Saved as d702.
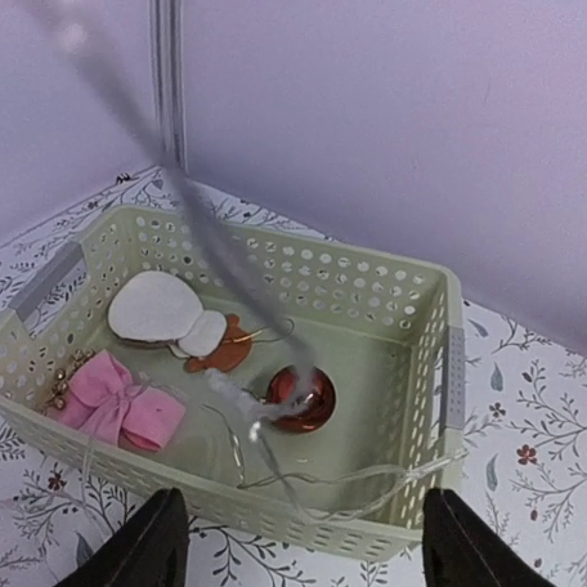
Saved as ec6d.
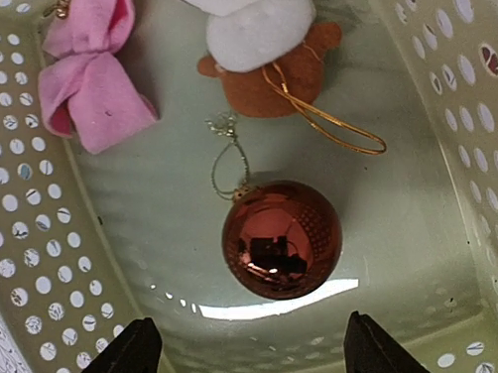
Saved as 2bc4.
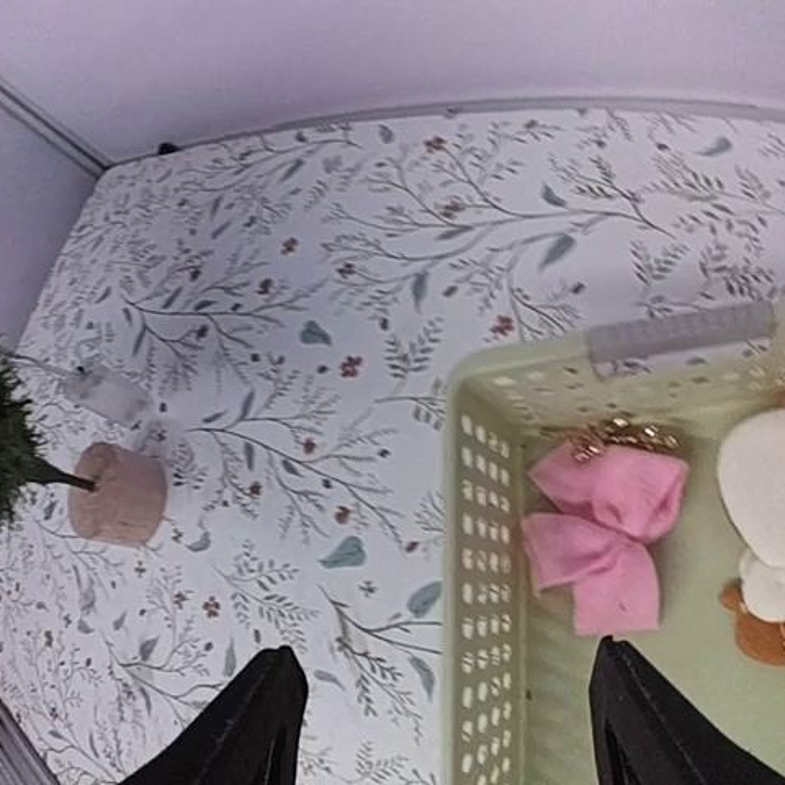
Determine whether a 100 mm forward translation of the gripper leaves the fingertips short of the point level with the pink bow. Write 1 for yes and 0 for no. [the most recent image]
1
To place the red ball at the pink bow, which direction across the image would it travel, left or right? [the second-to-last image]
left
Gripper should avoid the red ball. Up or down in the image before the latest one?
down
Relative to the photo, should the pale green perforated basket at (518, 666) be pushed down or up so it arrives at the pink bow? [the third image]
up
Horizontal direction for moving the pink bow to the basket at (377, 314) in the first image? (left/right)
right
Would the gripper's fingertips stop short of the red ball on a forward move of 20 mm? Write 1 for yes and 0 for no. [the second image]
1
